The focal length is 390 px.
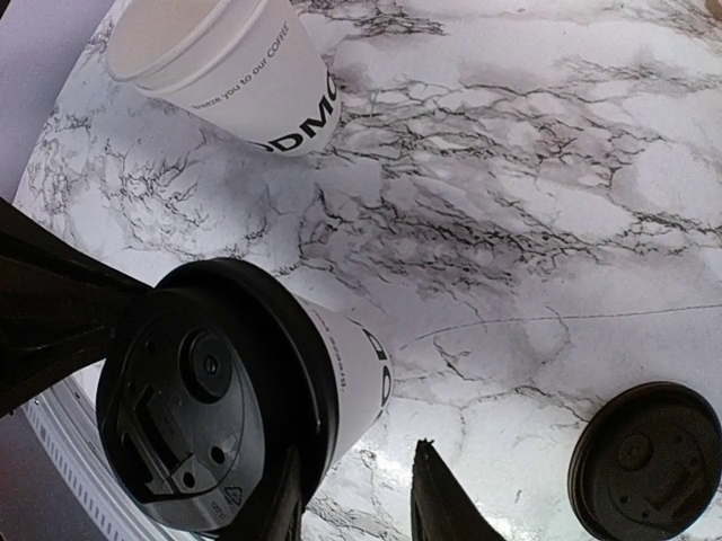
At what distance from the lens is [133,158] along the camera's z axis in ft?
1.027

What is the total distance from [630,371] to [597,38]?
0.198m

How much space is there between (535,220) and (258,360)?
0.157m

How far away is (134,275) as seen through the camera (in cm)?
28.5

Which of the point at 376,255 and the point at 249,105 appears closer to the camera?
the point at 249,105

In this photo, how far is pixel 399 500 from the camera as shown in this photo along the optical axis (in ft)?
0.605

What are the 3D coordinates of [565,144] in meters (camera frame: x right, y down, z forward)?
(0.117, -0.067, 0.183)

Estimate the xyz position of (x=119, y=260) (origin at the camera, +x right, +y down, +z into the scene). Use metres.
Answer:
(-0.201, -0.005, 0.296)

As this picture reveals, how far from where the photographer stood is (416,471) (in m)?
0.089

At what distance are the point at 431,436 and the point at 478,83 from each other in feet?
0.659

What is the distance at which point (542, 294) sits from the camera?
0.178 metres

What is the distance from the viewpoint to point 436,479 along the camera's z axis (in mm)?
74

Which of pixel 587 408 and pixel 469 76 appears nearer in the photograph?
pixel 587 408

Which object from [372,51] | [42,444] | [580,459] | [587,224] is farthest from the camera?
[42,444]

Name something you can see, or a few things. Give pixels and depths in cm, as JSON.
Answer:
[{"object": "lidless white cup", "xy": [225, 68], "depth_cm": 14.1}]

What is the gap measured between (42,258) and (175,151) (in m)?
0.226

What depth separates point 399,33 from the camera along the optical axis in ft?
0.761

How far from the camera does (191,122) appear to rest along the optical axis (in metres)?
0.289
